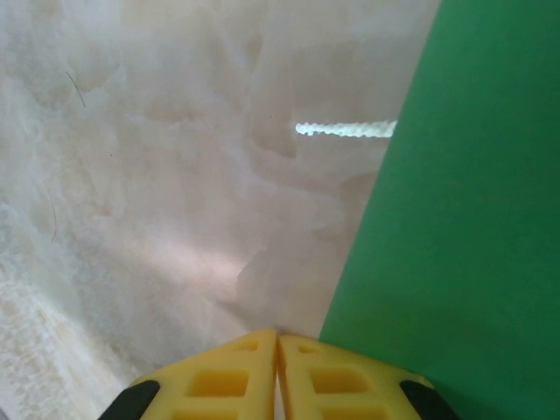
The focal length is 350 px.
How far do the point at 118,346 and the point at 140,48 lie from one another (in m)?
0.13

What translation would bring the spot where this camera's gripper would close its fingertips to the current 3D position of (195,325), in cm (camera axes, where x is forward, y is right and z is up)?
(2.1, -2.9, -0.2)

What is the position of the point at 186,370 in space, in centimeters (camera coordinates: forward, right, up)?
(6.7, -1.8, -3.1)

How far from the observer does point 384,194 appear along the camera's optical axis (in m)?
0.06

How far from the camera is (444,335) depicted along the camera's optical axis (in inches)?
2.53

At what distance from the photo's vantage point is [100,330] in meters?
0.17

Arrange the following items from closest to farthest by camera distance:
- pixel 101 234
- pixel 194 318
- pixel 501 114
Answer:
1. pixel 501 114
2. pixel 194 318
3. pixel 101 234

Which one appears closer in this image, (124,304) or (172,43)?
(172,43)

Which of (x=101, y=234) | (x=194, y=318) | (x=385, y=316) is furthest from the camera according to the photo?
(x=101, y=234)

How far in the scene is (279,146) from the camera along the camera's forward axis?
73 millimetres

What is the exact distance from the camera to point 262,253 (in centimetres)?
8.6

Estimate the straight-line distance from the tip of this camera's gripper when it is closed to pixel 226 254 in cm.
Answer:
2.9

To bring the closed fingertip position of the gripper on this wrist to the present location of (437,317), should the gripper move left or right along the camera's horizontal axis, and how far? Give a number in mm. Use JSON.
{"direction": "right", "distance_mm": 29}

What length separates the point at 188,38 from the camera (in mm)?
78

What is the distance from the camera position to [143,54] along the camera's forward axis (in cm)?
8.9

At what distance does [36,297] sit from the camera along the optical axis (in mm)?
213

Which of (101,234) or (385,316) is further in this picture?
(101,234)

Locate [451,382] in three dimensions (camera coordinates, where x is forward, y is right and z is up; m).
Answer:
(0.066, 0.033, -0.033)

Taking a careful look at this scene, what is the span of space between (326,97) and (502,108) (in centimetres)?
2.8

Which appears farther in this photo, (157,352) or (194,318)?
(157,352)

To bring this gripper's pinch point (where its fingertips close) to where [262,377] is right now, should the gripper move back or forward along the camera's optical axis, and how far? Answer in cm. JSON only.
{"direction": "back", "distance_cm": 2.8}

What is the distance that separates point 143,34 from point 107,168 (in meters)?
0.05

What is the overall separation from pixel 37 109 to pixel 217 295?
4.14 inches

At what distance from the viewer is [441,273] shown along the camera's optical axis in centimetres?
6.1

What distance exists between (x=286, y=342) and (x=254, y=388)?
0.77 inches

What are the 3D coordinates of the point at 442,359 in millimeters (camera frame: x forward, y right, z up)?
(66, 31, -28)

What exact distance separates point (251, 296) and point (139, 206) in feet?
0.16
